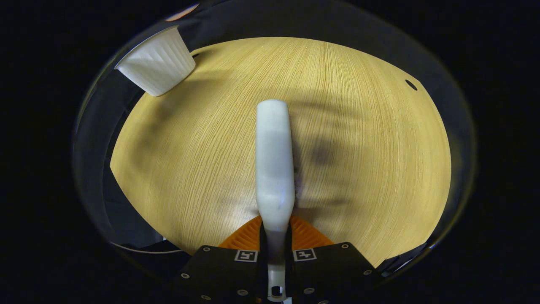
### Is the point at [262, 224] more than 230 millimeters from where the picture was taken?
No.

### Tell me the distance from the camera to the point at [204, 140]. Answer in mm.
172 millimeters.

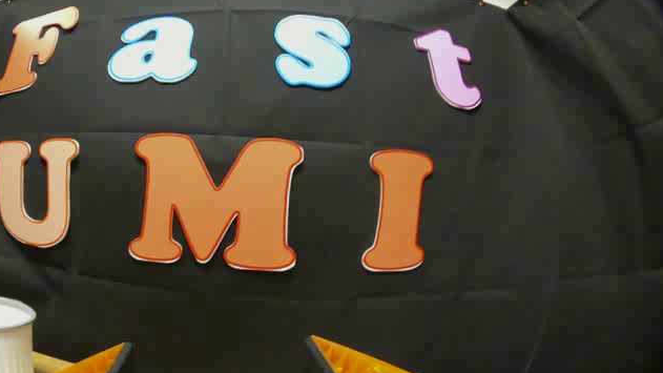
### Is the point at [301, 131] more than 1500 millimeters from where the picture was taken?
No.

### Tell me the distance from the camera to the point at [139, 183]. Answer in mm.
610 millimeters.

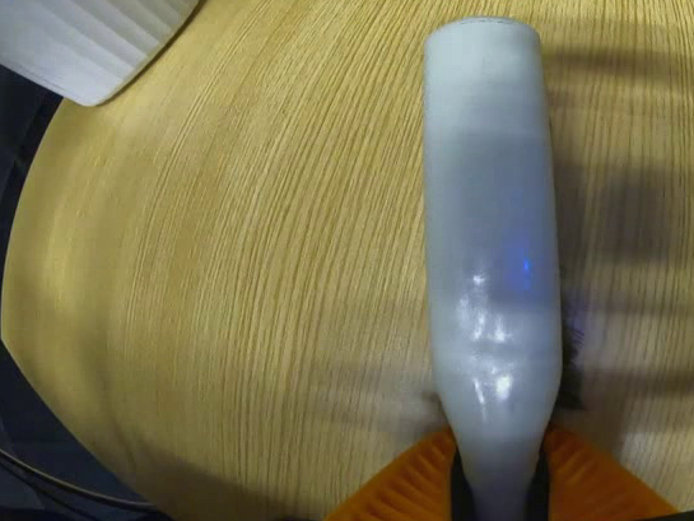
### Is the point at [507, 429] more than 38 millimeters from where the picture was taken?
Yes.

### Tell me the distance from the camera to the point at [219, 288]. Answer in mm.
199 millimeters.

